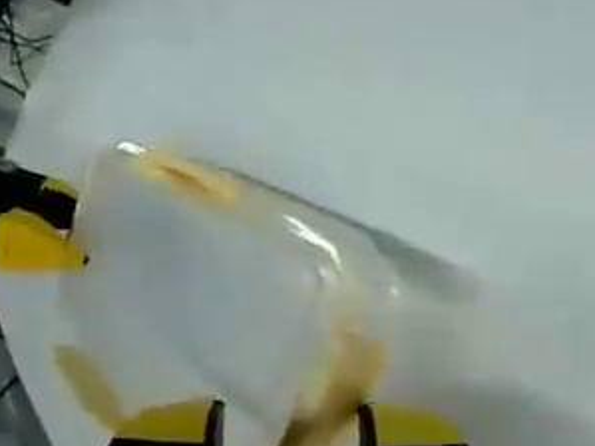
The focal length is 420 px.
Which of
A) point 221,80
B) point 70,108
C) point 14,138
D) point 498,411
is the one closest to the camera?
point 498,411

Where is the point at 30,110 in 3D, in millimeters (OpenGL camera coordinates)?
(-445, 189, -586)

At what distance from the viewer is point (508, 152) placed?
6.40 inches

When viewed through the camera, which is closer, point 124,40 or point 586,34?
point 586,34

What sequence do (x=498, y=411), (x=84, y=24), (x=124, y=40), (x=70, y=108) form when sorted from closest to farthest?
(x=498, y=411) → (x=124, y=40) → (x=70, y=108) → (x=84, y=24)

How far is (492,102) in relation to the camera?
0.170 metres

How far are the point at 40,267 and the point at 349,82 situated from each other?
0.186 metres

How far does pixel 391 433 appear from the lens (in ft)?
0.291

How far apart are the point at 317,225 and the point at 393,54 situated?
99 millimetres

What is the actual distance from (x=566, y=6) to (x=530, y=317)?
0.477ft

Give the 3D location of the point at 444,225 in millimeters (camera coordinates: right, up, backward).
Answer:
(63, -1, -174)

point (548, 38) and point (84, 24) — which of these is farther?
point (84, 24)

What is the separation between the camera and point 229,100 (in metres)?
0.272

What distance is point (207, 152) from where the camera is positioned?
10.78 inches

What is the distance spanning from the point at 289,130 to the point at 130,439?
0.619ft

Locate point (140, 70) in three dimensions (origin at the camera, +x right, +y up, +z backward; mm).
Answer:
(-148, 145, -361)

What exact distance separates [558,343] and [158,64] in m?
0.359

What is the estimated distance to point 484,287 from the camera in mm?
159

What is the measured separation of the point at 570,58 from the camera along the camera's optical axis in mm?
150

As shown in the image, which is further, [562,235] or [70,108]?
[70,108]

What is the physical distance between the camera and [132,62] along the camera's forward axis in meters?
0.377

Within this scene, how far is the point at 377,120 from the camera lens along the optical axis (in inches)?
8.02

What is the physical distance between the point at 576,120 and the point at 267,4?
0.720 ft
